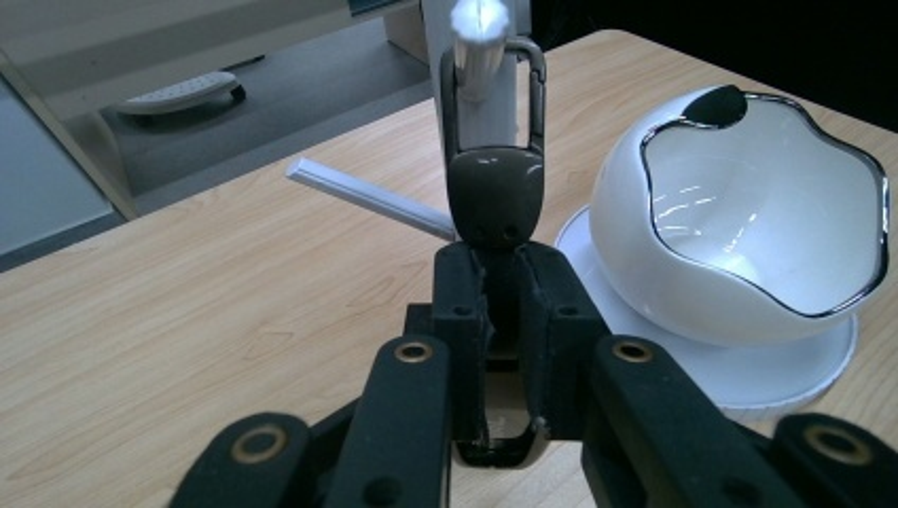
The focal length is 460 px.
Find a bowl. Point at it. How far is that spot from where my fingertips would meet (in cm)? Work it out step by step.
Where the fingertips would meet: pixel (488, 284), depth ≈ 11.4 cm
Bowl: pixel (740, 202), depth ≈ 27.4 cm
Forward = object depth - fingertip depth = 27.4 - 11.4 = 16.0 cm
Right of the fingertips ≈ 16.5 cm
Down from the fingertips ≈ -3.9 cm
Distance = sqrt(forward^2 + right^2 + down^2) = sqrt(16.0^2 + 16.5^2 + (-3.9)^2) = 23.3 cm
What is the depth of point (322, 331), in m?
0.289
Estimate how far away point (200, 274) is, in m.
0.330
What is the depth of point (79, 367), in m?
0.285
